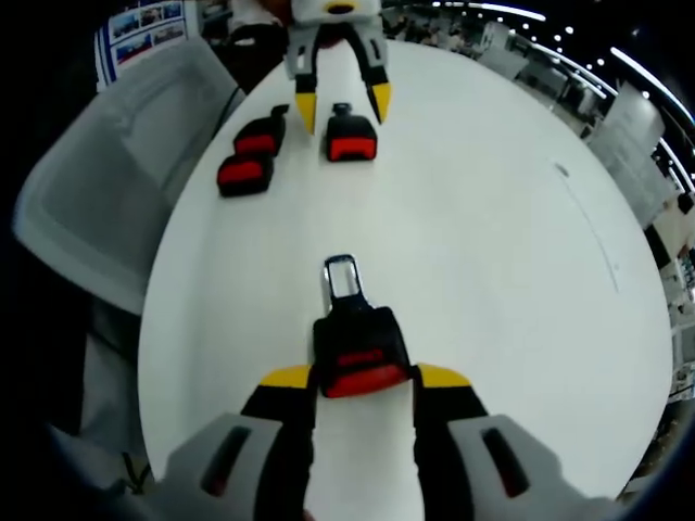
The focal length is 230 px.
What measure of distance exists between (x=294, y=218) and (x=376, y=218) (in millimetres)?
66

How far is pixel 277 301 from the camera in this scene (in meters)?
0.149

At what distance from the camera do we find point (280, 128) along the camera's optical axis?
0.687ft

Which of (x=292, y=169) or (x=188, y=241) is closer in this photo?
(x=188, y=241)

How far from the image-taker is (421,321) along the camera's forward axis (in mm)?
147

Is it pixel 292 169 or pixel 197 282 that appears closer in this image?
pixel 197 282

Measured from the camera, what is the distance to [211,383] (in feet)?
0.387

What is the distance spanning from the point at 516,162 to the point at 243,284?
38.0 centimetres

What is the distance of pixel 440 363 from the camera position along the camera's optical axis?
13.4cm

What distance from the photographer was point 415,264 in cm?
16.7

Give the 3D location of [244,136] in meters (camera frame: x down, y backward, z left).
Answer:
(-0.134, -0.189, 0.113)

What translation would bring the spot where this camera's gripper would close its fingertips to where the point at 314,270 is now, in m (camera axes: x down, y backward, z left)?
(-0.058, -0.035, 0.033)

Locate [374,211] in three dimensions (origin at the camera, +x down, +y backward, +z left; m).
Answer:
(-0.046, -0.188, -0.016)

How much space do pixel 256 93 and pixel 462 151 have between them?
390mm

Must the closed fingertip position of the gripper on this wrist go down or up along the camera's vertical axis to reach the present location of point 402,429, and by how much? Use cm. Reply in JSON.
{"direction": "down", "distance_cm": 3.9}

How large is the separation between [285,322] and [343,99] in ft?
1.135

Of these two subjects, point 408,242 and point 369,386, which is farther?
point 408,242

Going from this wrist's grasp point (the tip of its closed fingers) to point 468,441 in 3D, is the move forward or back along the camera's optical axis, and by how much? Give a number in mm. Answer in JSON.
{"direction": "back", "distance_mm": 80}

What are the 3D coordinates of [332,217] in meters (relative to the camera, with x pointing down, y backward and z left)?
(-0.039, -0.182, 0.018)

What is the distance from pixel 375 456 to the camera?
105mm

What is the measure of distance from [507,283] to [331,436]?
17.6cm

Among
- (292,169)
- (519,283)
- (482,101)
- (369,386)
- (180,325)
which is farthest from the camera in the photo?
(482,101)

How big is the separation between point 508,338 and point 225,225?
251 millimetres

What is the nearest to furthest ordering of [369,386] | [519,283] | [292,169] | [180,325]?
[369,386] → [180,325] → [519,283] → [292,169]

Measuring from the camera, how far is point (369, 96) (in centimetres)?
19.1

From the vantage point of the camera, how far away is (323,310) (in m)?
0.148

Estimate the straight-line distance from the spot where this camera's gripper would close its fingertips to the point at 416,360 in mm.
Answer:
36
